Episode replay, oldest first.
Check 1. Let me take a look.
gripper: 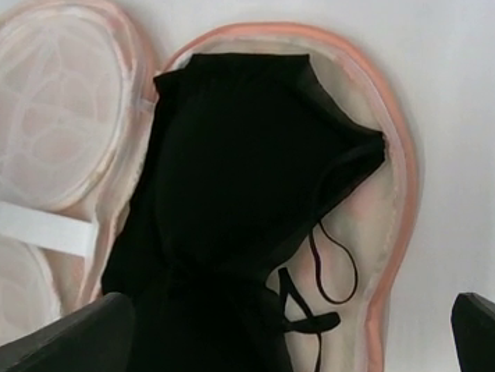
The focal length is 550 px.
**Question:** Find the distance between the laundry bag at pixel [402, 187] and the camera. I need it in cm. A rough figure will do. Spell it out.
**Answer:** Twenty-nine centimetres

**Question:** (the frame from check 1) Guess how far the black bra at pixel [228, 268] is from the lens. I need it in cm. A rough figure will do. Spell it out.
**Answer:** Thirty-two centimetres

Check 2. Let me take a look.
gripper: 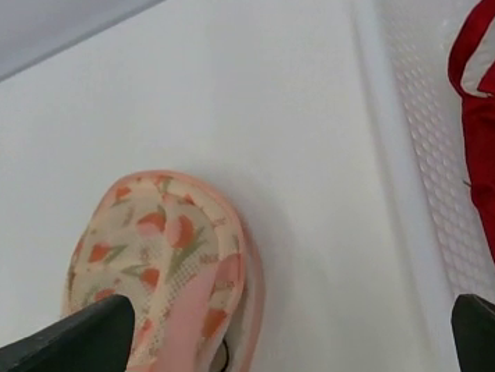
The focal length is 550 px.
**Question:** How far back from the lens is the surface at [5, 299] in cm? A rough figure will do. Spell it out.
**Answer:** Fifty-three centimetres

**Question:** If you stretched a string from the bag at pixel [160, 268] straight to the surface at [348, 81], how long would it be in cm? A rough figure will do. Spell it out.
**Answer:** Twenty-one centimetres

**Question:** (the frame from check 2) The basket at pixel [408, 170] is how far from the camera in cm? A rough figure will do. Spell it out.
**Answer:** Twenty-eight centimetres

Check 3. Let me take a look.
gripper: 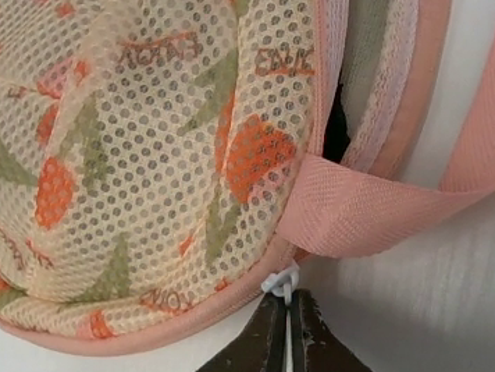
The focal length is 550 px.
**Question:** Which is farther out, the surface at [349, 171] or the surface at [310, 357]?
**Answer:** The surface at [349, 171]

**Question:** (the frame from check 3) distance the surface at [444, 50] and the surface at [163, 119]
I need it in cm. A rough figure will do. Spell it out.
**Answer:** Eight centimetres

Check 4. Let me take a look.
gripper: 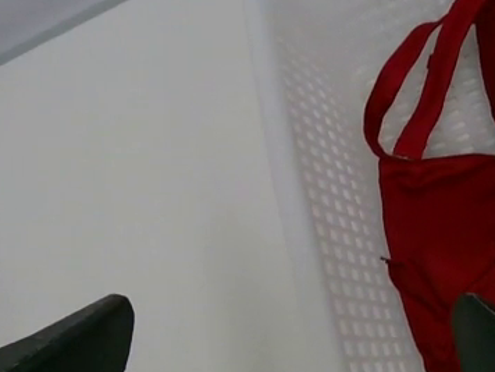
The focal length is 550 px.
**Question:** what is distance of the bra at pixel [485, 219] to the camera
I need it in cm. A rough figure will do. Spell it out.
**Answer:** Thirty centimetres

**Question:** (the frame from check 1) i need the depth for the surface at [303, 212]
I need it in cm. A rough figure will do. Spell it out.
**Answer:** Thirty-one centimetres

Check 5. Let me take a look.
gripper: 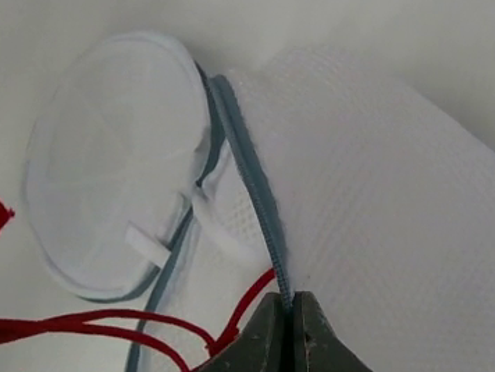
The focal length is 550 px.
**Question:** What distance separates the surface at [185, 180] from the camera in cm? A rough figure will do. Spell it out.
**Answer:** Thirty-one centimetres

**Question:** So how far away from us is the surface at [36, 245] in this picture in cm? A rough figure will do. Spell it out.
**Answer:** Thirty-eight centimetres

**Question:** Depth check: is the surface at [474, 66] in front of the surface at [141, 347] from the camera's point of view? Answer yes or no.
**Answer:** Yes

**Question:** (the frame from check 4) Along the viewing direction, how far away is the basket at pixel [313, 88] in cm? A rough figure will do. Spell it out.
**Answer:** Thirty-four centimetres

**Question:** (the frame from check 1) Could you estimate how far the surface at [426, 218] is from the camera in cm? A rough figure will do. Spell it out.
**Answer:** Twenty-nine centimetres

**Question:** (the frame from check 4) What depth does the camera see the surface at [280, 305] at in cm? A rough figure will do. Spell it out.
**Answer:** Thirty-seven centimetres

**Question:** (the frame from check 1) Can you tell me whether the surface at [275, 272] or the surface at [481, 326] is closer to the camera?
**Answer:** The surface at [481, 326]

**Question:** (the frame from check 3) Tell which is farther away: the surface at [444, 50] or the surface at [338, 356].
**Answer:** The surface at [444, 50]

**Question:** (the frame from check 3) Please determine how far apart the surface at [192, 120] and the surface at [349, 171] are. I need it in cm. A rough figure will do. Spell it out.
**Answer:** Four centimetres

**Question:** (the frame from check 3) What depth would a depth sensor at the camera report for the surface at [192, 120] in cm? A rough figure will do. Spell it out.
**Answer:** Fourteen centimetres

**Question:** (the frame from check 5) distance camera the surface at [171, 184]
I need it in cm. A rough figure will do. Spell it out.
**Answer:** Thirty-two centimetres

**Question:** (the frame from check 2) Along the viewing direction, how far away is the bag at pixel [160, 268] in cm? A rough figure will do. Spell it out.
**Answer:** Thirty-nine centimetres

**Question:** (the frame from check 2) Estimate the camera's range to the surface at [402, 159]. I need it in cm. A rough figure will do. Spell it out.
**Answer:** Twenty-eight centimetres

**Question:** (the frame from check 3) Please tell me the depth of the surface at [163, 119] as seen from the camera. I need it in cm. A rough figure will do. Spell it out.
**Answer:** Fourteen centimetres

